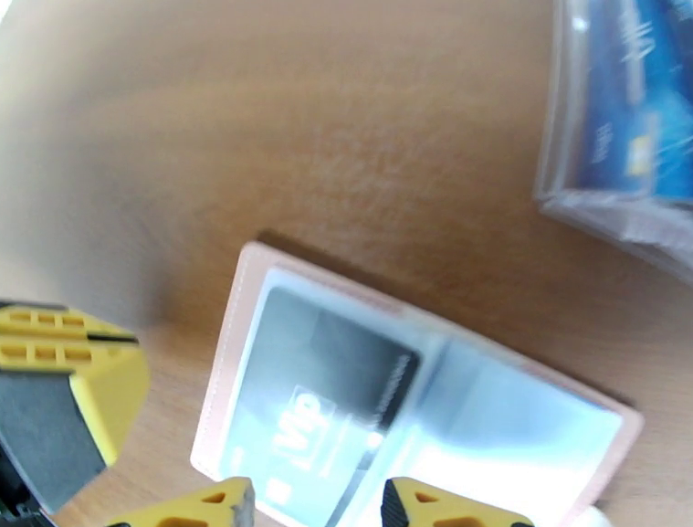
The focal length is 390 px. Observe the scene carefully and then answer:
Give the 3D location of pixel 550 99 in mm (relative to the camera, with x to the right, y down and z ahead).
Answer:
(70, -57, 107)

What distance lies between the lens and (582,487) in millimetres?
105

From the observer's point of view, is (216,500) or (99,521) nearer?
(216,500)

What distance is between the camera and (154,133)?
0.151m

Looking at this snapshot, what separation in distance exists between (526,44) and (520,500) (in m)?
0.167

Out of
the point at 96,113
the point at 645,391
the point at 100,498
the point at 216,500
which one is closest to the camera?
the point at 216,500

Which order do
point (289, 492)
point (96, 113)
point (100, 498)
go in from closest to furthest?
point (289, 492)
point (96, 113)
point (100, 498)

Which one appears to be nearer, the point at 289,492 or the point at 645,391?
the point at 645,391

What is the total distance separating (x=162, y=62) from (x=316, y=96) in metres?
0.087

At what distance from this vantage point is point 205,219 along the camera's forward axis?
0.144 meters

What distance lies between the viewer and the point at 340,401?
0.407 ft

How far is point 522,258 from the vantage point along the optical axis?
0.114m

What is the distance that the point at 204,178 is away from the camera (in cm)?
14.4

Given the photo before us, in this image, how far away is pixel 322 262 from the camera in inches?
5.20

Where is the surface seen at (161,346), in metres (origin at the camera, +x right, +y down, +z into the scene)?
(-0.083, 0.036, 0.155)

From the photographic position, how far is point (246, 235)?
139 millimetres

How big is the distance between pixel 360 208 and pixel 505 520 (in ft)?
0.333

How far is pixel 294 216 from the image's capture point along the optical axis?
0.440ft

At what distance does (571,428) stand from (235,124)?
0.168 meters

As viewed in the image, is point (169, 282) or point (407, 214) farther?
point (169, 282)

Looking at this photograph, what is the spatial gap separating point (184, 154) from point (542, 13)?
6.15 inches

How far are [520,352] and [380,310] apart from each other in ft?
0.163

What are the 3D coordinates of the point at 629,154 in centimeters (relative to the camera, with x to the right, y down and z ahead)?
(7.6, -3.1, 7.7)
